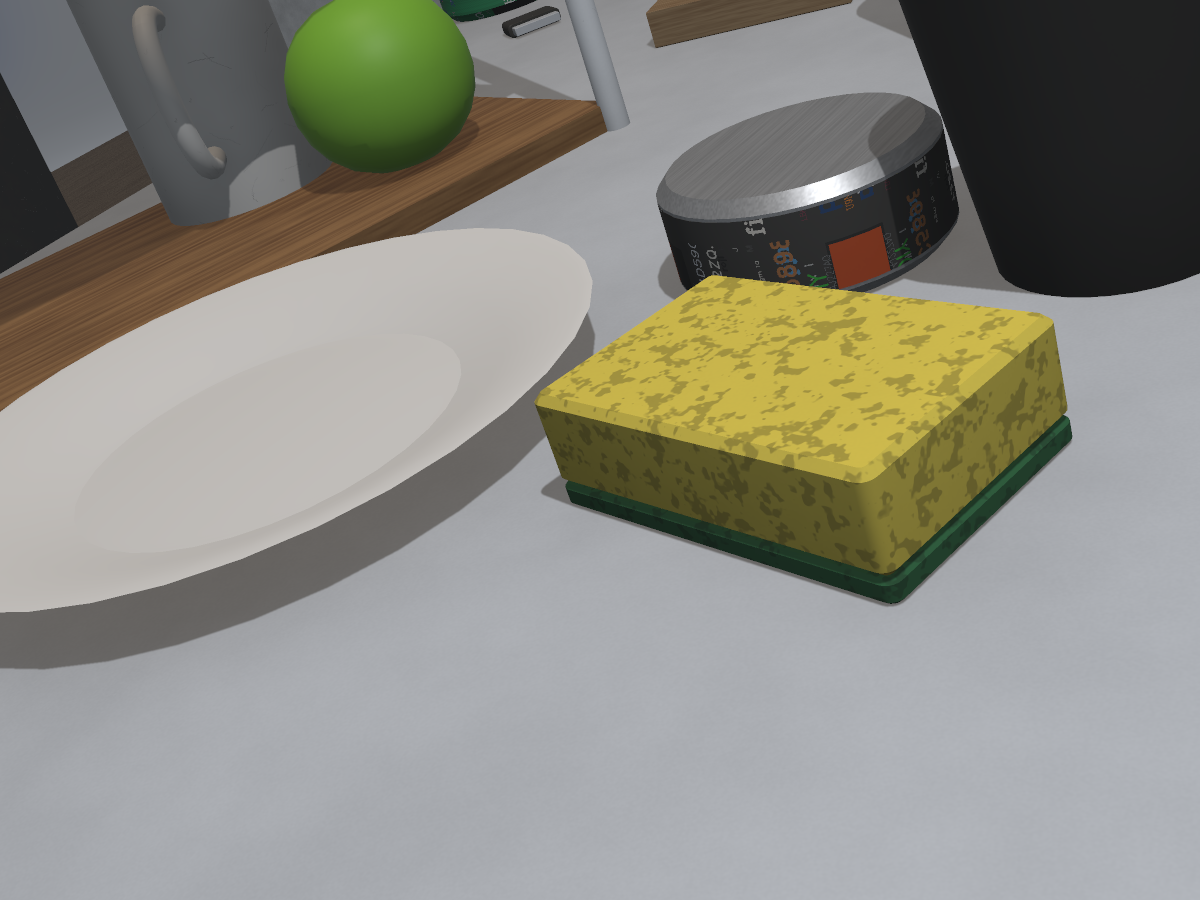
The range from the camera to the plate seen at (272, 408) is 17 inches.
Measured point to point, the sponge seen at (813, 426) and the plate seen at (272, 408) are 9 inches apart.
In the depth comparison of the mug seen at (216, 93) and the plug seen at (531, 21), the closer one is the mug.
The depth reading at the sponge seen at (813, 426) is 11 inches.
